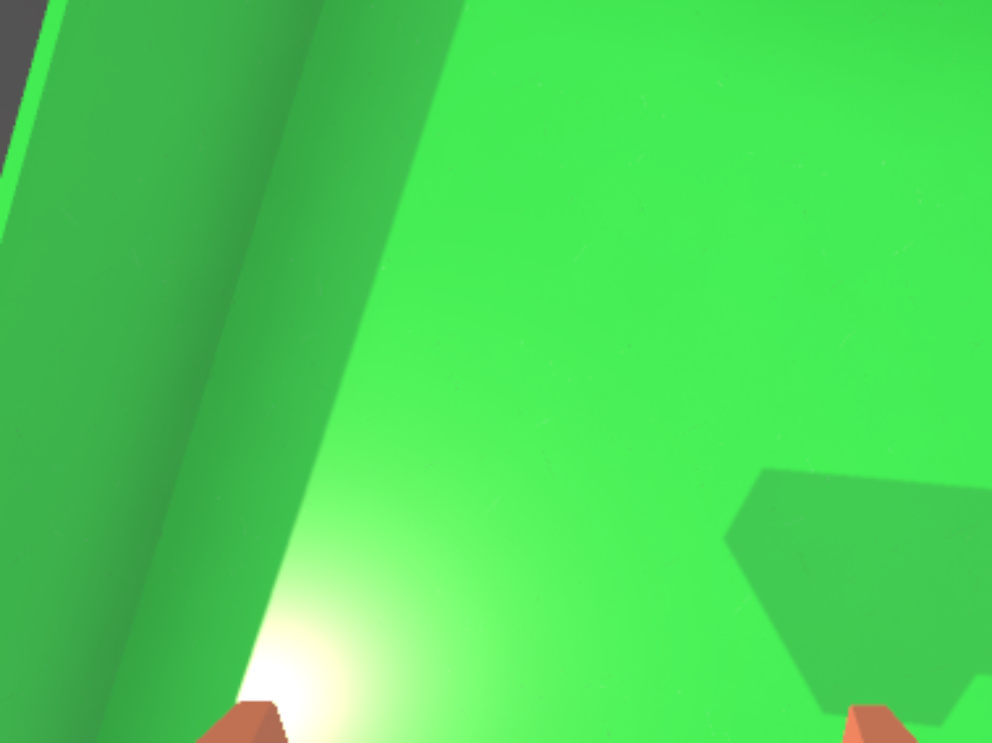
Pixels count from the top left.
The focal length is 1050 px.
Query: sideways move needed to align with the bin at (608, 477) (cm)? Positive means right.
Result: 0.6
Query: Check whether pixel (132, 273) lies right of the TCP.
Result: Nope
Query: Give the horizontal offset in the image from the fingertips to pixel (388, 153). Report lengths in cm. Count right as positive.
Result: -4.5
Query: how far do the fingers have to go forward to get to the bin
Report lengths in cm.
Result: 8.3
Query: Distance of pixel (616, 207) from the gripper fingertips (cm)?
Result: 12.1
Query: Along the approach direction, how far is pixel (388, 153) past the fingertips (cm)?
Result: 13.4
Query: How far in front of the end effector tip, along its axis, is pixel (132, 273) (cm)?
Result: 9.2
